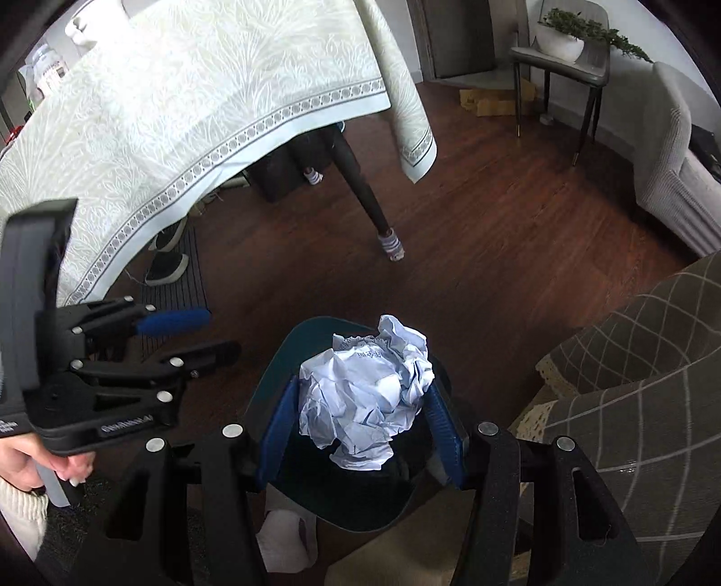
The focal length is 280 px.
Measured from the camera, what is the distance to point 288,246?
86.9cm

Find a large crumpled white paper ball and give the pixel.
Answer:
(365,392)

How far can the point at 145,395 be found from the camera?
0.092 m

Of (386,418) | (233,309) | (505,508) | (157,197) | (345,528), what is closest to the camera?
(505,508)

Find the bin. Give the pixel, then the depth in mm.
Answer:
[288,347], 357 mm

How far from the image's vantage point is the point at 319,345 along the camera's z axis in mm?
386

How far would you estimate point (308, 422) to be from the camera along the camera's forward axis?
4.08 inches

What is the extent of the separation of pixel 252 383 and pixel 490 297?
63.3 cm

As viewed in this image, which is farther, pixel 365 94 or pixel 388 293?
pixel 388 293

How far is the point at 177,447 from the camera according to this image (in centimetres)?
6.5

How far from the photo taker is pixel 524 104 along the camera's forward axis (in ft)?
3.233

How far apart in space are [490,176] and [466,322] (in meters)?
0.589

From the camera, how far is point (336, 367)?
10.8 centimetres

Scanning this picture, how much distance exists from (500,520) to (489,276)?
0.682 metres

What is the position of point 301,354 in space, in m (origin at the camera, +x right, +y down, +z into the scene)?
(-0.081, 0.069, 0.377)

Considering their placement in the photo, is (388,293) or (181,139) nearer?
(181,139)

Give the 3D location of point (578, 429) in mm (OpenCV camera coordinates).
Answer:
(144, 82, 125)

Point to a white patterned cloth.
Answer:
[180,112]

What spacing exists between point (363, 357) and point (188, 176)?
0.317 metres

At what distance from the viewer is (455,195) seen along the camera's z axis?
0.813 meters
